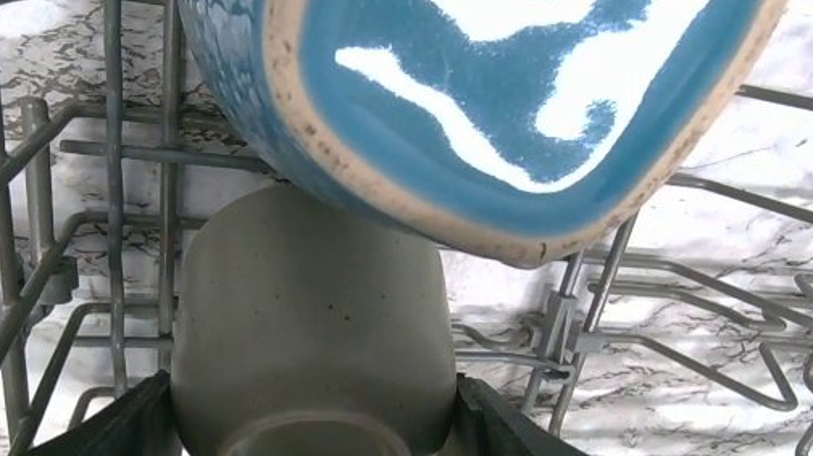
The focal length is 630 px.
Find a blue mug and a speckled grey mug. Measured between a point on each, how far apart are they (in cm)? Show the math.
Blue mug: pixel (502, 63), depth ≈ 6.1 cm
Speckled grey mug: pixel (308, 355), depth ≈ 11.6 cm
Offset in the image plane ≈ 3.9 cm
Depth offset = 11.6 - 6.1 = 5.5 cm
Straight-line distance = √(offset in the image plane² + depth offset²) = √(3.9² + 5.5²) = 6.7 cm
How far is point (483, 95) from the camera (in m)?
0.063
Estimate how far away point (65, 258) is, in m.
0.158
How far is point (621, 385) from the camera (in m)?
0.244
